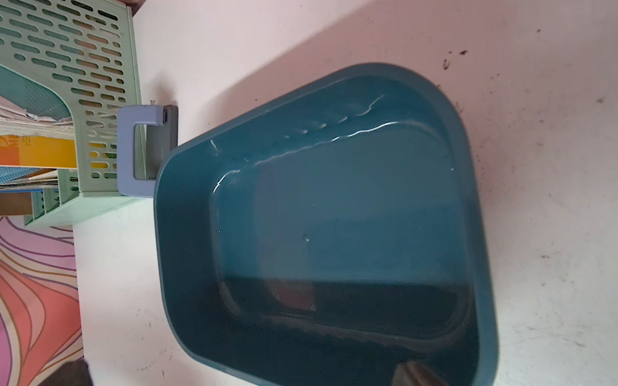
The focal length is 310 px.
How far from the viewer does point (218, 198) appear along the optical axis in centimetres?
32.0

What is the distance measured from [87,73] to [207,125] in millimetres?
183

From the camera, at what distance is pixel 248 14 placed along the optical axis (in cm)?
29.5

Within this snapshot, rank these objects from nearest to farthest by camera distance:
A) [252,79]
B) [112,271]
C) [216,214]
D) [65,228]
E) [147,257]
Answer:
1. [252,79]
2. [216,214]
3. [147,257]
4. [112,271]
5. [65,228]

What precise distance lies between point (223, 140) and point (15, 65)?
10.64 inches

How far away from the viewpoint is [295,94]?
7.48 inches

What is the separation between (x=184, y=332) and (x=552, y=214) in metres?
0.266

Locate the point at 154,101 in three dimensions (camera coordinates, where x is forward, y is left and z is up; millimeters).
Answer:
(389, 206, 114)

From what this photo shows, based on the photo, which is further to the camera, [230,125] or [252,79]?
[252,79]

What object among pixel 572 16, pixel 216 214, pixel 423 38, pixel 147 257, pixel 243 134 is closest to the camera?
pixel 572 16

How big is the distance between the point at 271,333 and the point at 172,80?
0.970ft

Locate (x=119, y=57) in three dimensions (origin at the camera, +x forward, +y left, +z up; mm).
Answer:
(392, 258, 174)

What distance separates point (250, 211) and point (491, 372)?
0.206m

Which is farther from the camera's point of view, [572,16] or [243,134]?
[243,134]

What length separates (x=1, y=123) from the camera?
0.275 metres

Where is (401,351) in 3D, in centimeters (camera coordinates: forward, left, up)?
(21.7, -5.8, -9.6)

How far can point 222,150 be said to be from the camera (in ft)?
0.859

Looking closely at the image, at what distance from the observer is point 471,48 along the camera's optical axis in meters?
0.200

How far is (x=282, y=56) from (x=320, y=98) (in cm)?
10.2

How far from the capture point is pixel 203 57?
332 mm

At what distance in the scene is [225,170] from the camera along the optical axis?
0.997 ft

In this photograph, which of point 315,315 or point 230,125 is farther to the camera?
point 315,315

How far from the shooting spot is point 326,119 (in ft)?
0.726
